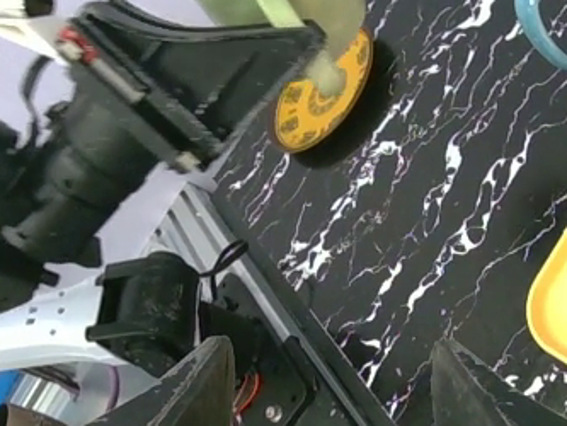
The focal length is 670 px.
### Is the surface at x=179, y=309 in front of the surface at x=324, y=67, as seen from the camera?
No.

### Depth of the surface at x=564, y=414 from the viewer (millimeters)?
363 mm.

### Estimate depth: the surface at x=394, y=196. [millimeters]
554 mm.

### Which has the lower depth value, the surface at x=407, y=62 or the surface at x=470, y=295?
The surface at x=470, y=295.

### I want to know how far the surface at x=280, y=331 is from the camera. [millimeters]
590 mm.

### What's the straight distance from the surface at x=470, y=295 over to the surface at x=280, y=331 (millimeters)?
199 mm.

